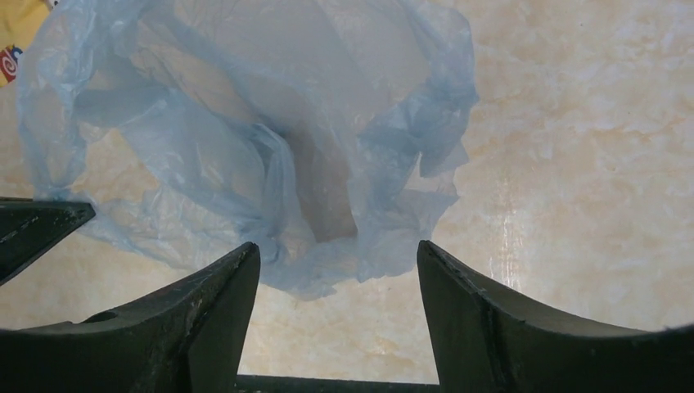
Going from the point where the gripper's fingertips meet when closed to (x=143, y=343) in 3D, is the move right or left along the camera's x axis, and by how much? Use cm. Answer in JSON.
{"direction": "left", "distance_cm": 3.3}

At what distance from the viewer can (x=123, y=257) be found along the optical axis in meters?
0.47

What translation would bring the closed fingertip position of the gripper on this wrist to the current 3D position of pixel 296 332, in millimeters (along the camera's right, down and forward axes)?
(-56, 138, 269)

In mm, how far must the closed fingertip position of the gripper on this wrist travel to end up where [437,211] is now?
247

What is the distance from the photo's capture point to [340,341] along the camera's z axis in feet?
1.33

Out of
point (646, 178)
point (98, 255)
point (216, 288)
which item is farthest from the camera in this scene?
point (98, 255)

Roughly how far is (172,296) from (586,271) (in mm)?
387

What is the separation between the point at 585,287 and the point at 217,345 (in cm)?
37.4

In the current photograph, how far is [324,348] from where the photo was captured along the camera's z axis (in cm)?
41.1

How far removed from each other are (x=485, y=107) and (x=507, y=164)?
6.2 centimetres

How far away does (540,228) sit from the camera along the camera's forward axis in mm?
356

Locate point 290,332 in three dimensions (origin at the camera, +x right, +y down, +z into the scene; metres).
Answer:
(-0.068, 0.159, 0.420)

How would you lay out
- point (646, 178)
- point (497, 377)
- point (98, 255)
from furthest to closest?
point (98, 255)
point (646, 178)
point (497, 377)

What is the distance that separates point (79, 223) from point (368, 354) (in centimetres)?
31.1

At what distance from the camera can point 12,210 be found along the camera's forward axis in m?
0.26

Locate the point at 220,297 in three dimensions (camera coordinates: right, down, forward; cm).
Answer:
(-3.6, 2.8, 10.1)

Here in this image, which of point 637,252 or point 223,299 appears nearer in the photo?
point 223,299

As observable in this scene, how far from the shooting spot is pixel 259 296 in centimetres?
42.6

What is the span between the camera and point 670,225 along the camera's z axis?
0.33 m

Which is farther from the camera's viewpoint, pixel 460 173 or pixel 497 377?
pixel 460 173

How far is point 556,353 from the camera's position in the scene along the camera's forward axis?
5.4 centimetres

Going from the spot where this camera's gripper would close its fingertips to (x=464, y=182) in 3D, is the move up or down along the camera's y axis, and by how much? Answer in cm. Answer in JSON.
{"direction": "up", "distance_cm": 3.7}

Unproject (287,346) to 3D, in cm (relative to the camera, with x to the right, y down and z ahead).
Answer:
(-7.1, 17.6, 42.1)

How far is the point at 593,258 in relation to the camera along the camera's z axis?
0.35 m

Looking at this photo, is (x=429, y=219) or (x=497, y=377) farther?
(x=429, y=219)

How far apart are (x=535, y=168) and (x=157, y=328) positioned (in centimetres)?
37.0
